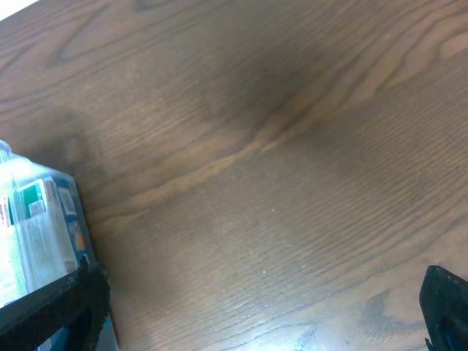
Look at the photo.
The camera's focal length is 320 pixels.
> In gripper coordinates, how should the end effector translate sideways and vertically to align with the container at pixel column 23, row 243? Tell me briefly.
Shift 23.4 cm left and 11.5 cm down.
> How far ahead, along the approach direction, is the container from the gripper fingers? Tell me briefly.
17.4 cm from the fingertips.
